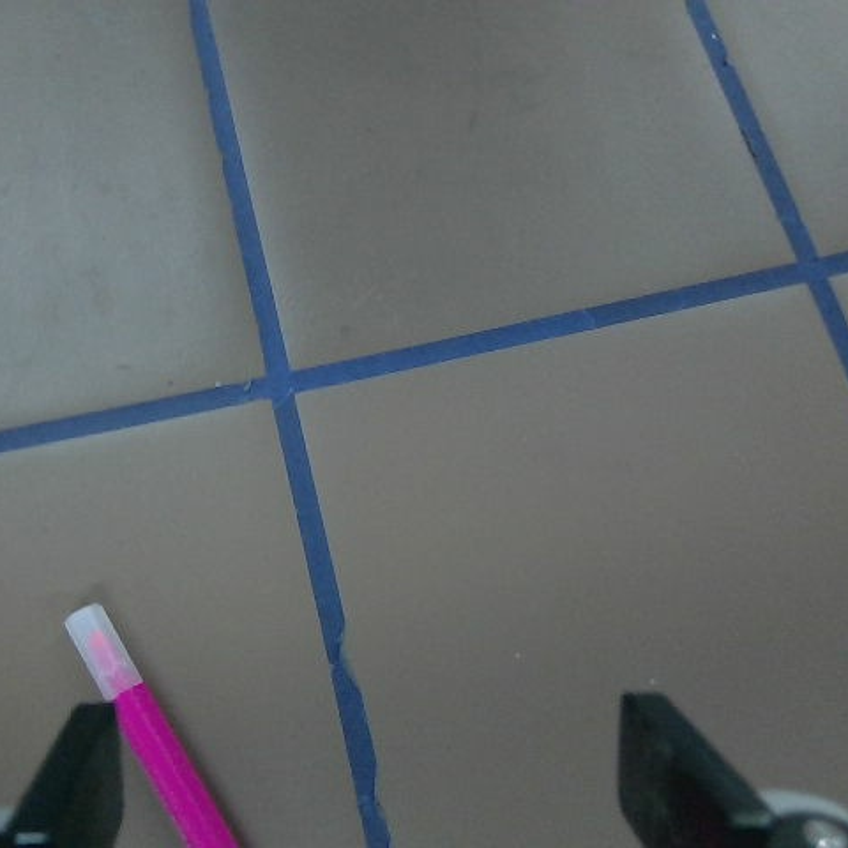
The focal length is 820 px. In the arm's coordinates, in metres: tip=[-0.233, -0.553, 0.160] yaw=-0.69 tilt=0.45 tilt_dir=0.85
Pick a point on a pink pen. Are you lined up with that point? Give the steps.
Pink pen: pixel (188, 802)
Going straight down, the gripper lands at: (335, 715)
Gap right in the picture: about -0.054 m
Gap up in the picture: about -0.029 m
Picture right, in the arm's axes = (cos(yaw), sin(yaw)) = (cos(-0.69), sin(-0.69)) = (0.771, -0.637)
Picture up, in the arm's axes = (-sin(yaw), cos(yaw)) = (0.637, 0.771)
Move = gap right * picture right + gap up * picture up = -0.054 * (0.771, -0.637) + (-0.029) * (0.637, 0.771) = (-0.060, 0.012) m
Target = tip + move = (-0.233, -0.553) + (-0.060, 0.012) = (-0.293, -0.541) m
Length of the move = sqrt((-0.060)^2 + 0.012^2) = 0.061 m
Lined up (within 0.02 m)? 0.061 >= 0.02, so no
